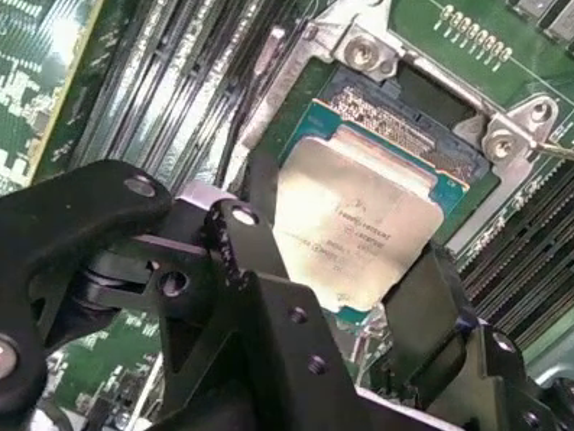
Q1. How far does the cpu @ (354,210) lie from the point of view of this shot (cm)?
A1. It's 14.3 centimetres away.

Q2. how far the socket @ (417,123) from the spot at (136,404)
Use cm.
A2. My estimate is 14.9 centimetres.

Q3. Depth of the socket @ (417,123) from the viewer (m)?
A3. Looks like 0.159 metres.

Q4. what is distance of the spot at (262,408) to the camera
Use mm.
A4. Roughly 73 millimetres from the viewpoint.

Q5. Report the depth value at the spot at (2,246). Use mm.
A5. Estimated at 76 millimetres.

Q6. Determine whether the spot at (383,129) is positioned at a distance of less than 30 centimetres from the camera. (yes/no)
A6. yes

